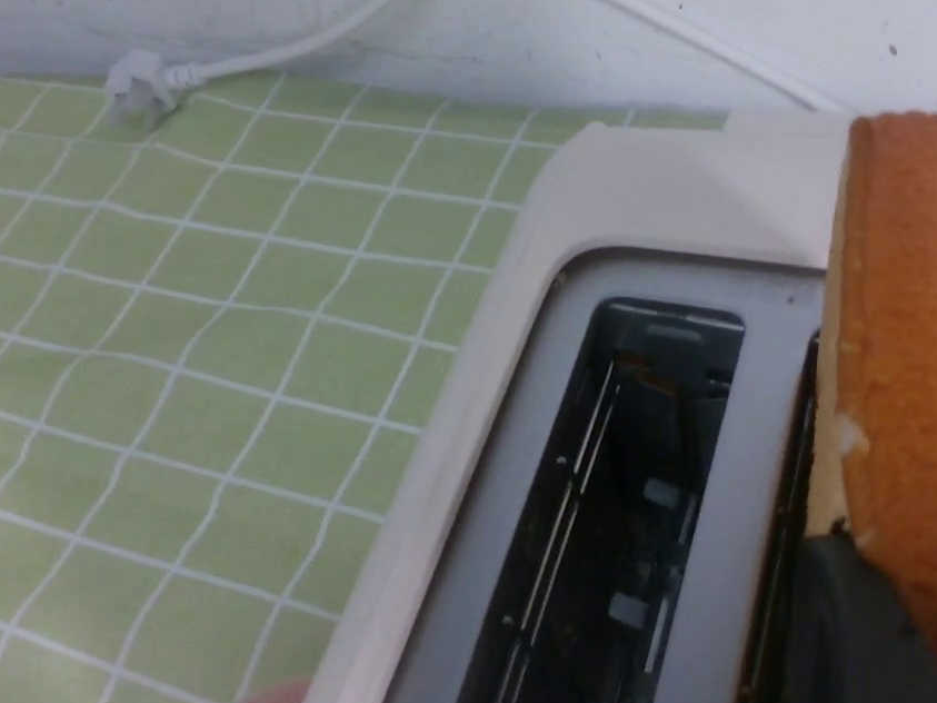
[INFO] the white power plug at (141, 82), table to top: 0.8 inches
